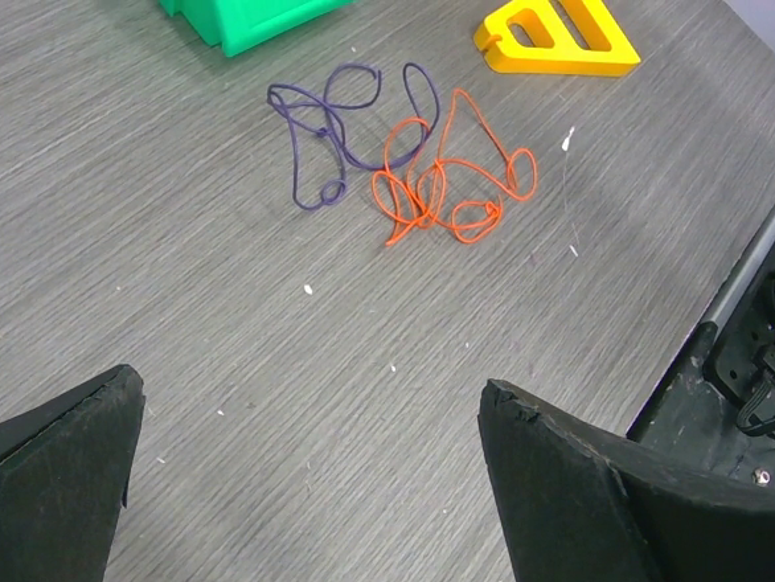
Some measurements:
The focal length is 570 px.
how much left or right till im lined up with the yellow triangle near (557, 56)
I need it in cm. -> 17.3 to the right
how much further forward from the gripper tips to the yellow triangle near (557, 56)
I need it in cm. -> 32.1
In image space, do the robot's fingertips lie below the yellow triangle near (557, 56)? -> yes
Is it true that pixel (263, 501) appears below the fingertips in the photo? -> yes
